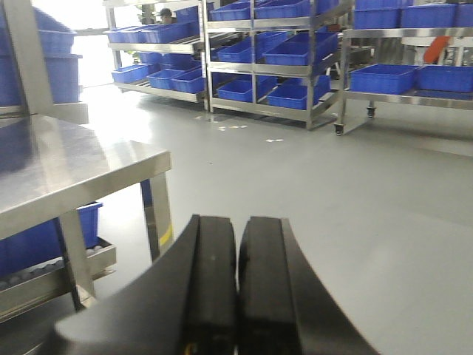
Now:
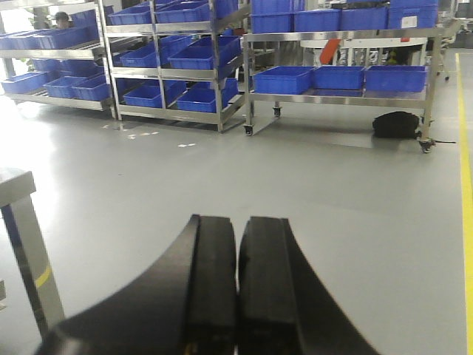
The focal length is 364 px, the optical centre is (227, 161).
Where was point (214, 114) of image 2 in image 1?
[304, 111]
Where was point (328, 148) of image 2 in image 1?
[429, 155]
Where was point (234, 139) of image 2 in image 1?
[323, 138]
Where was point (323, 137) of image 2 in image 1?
[423, 142]
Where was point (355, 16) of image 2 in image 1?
[472, 12]
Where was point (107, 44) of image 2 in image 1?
[206, 39]
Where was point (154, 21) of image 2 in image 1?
[253, 17]
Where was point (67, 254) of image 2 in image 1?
hidden
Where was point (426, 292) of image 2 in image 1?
out of view
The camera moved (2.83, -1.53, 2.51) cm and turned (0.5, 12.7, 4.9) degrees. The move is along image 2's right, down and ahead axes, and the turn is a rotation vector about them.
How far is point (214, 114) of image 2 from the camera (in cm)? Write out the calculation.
Match in image 1: (304, 111)
Lens distortion: small
Without the rotation = (304, 111) rotated by (-0.5, -12.7, -4.9) degrees = (218, 112)
Parallax in x = 218 - 214 = 4 px, too small to triangulate
Depth ≈ 325.9 cm
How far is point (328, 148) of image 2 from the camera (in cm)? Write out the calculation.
Match in image 1: (429, 155)
Lens distortion: small
Without the rotation = (429, 155) rotated by (-0.5, -12.7, -4.9) degrees = (333, 146)
Parallax in x = 333 - 328 = 5 px, too small to triangulate
Depth ≈ 276.8 cm
